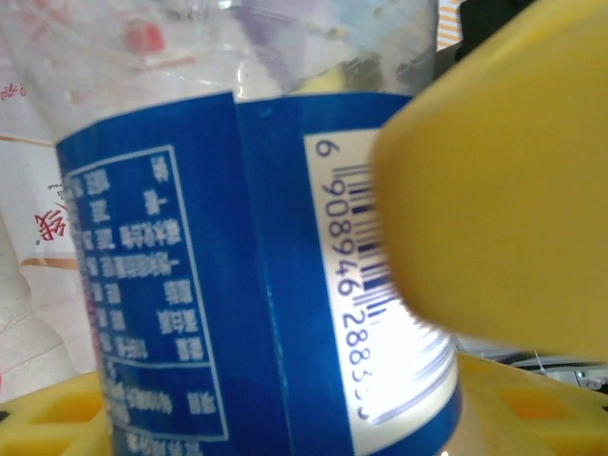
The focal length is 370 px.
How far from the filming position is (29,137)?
0.170m

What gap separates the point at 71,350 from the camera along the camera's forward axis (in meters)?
0.207

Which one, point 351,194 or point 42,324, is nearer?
point 351,194

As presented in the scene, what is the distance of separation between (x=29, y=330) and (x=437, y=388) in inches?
8.60

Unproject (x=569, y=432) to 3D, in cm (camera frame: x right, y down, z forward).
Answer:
(4.2, 3.1, 5.7)

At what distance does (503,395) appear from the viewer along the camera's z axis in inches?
2.70

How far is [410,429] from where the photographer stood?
54mm

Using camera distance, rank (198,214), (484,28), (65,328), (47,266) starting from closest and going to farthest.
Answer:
(198,214)
(484,28)
(47,266)
(65,328)

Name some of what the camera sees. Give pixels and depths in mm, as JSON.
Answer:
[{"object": "blue-label bottle", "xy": [190, 285], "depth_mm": 50}]

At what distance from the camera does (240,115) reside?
0.158ft

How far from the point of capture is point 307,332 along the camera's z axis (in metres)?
0.050

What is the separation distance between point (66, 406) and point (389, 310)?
62mm

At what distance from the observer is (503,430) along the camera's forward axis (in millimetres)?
57

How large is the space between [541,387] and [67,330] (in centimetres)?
21.8

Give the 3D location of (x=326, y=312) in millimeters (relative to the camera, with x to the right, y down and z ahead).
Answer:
(4, 11, 50)

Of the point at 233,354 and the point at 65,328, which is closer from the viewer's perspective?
the point at 233,354

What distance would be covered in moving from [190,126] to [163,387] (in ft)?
0.116

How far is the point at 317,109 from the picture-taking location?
0.049 metres
